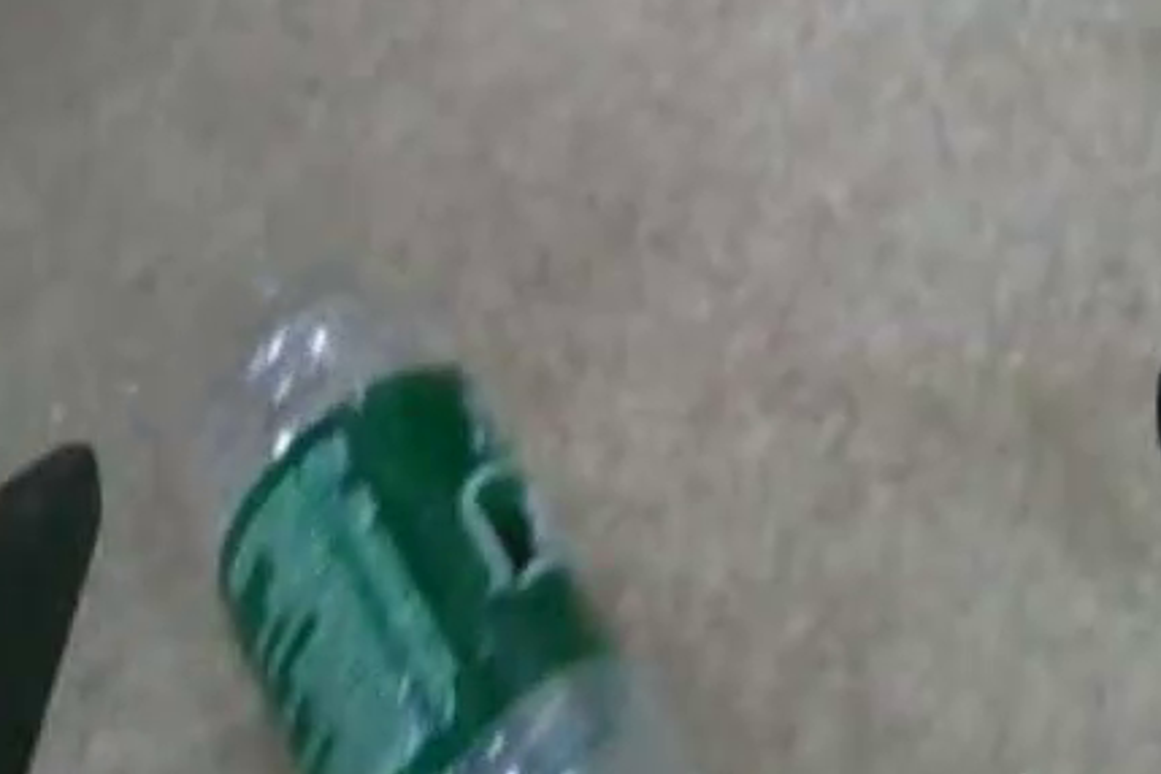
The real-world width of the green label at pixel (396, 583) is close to 53 mm.
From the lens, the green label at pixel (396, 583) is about 224 mm away.
